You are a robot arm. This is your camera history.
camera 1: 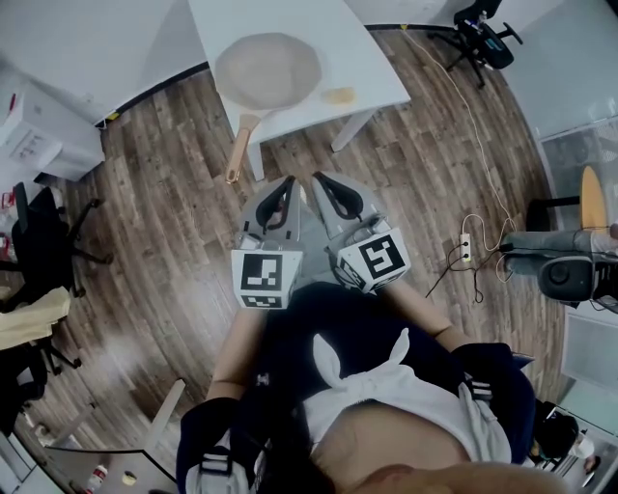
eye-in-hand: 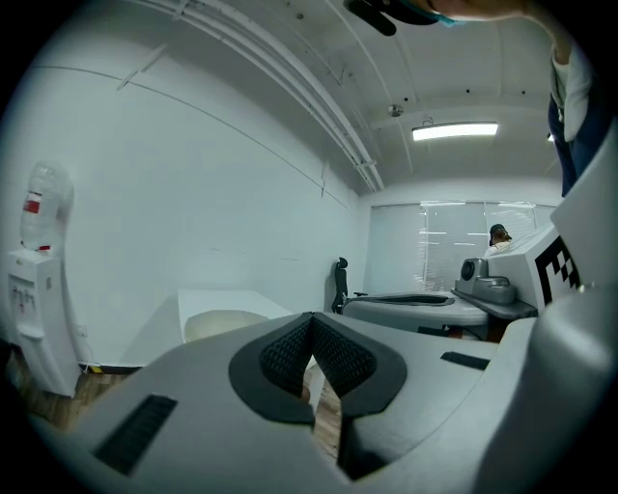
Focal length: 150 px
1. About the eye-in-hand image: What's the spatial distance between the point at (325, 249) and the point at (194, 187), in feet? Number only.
6.7
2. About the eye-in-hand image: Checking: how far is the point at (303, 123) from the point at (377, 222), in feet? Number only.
9.4
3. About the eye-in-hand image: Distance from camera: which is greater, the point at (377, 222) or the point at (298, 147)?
point at (377, 222)
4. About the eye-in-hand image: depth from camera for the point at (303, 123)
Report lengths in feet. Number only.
6.3
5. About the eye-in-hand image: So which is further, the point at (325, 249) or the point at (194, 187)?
point at (325, 249)
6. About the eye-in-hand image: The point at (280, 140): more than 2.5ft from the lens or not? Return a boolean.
true
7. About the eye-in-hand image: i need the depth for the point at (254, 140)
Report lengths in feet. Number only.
4.3
